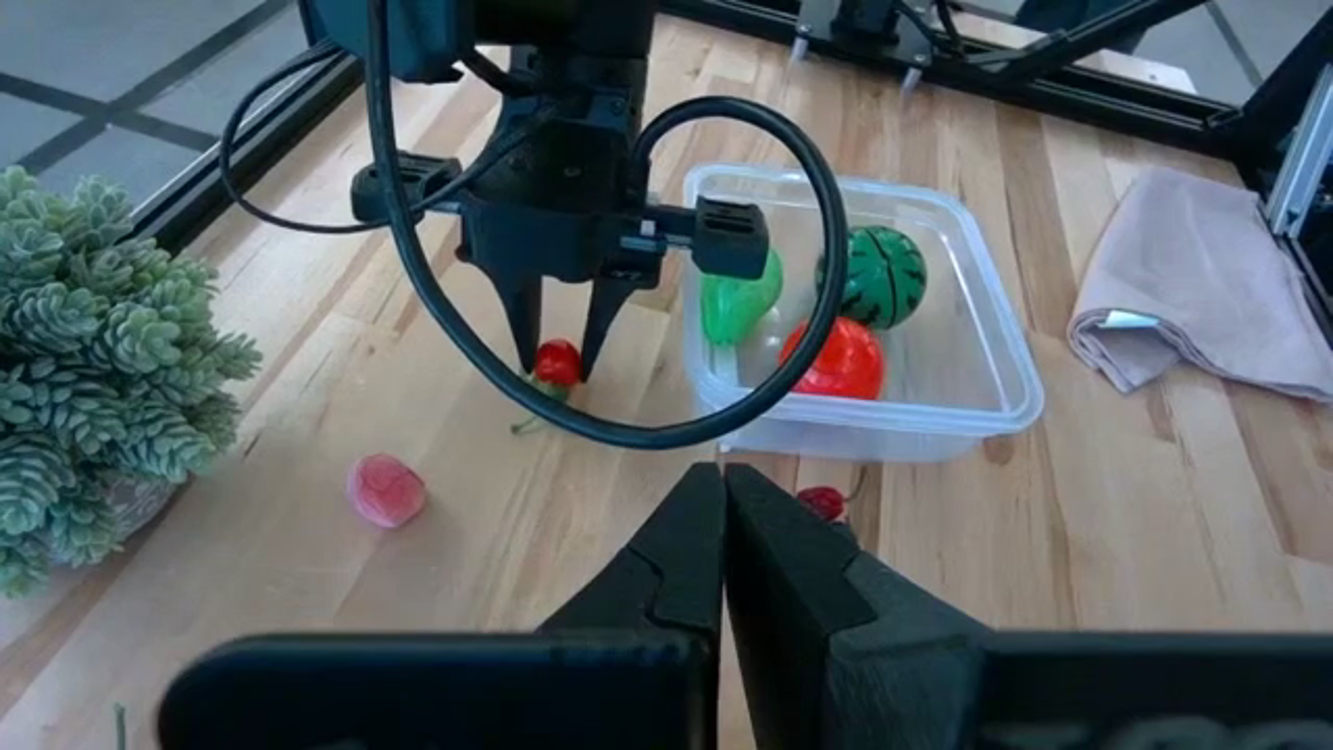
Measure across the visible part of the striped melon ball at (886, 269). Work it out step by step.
Actual span: about 5.7 cm
Edge pixels: (878, 330), (892, 229)
Span in pixels = sqrt((892 - 878)^2 + (330 - 229)^2) = 102 px
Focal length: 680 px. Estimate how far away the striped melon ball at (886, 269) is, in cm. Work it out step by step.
Distance = focal length * actual span / span in pixels = 680 * 5.7 / 102 = 38.0 cm
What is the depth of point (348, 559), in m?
0.286
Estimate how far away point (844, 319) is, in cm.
37.2
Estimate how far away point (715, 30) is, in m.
0.634
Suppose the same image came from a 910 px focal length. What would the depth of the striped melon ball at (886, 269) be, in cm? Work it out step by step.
Distance = focal length * actual span / span in pixels = 910 * 5.7 / 102 = 50.9 cm
